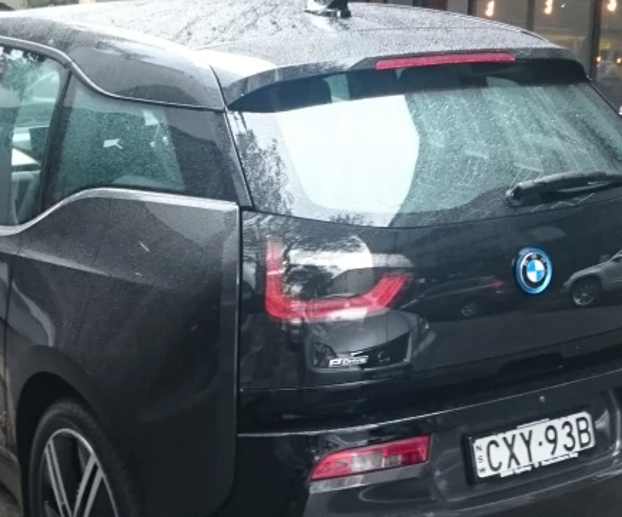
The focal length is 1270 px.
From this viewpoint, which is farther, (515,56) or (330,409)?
(515,56)

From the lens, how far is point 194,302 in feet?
9.79

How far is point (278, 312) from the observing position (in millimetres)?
2877

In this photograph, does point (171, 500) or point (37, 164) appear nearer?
point (171, 500)

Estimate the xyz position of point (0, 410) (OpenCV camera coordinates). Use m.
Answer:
(-0.93, 0.45, 3.83)

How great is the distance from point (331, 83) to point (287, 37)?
29 centimetres

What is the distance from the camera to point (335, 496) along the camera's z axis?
291 cm

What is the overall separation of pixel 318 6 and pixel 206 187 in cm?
99

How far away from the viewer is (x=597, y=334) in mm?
3294

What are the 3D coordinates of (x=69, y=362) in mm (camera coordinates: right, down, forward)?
(-631, 271, 3342)

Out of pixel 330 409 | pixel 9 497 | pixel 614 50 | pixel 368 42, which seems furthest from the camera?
pixel 614 50

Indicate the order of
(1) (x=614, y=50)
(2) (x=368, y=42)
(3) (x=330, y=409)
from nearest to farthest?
(3) (x=330, y=409)
(2) (x=368, y=42)
(1) (x=614, y=50)

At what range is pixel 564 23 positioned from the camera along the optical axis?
1943 centimetres

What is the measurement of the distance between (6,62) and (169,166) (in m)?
1.09

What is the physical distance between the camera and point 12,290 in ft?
12.0

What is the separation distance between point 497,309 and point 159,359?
2.72ft

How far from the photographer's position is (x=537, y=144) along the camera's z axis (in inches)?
137

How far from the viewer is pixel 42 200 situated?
145 inches

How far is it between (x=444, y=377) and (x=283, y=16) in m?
1.35

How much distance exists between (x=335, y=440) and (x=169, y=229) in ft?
2.21

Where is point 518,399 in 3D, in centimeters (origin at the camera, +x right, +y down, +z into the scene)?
(52, 35, 314)

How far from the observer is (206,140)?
3.17 m

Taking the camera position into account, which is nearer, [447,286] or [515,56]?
[447,286]
